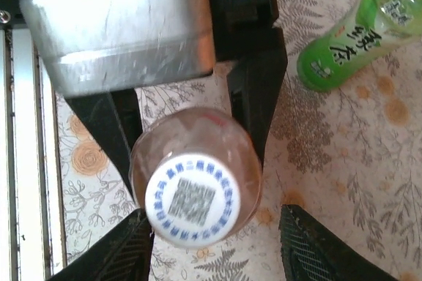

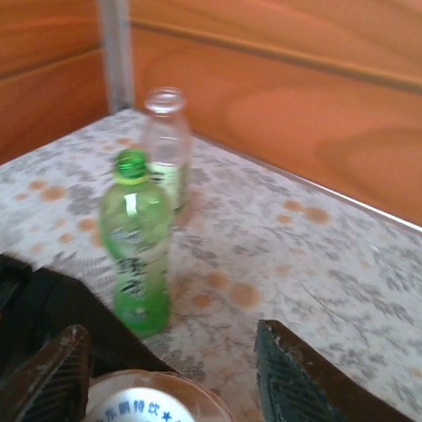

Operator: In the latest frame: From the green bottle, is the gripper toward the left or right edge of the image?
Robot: Right
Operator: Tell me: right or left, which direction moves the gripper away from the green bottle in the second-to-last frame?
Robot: Left
